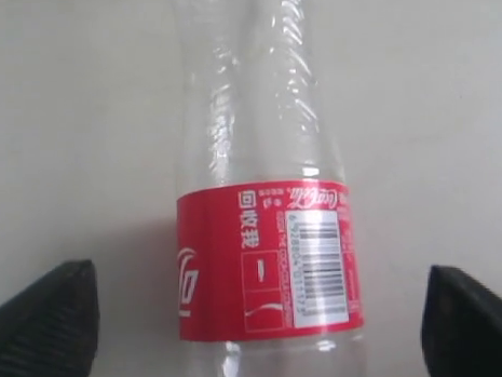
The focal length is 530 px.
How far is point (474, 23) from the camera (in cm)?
27.0
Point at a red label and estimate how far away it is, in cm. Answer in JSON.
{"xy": [268, 257], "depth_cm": 16.0}
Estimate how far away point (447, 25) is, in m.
0.267
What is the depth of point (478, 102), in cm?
26.0
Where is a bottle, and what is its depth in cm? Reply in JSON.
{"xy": [270, 311], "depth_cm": 15.6}
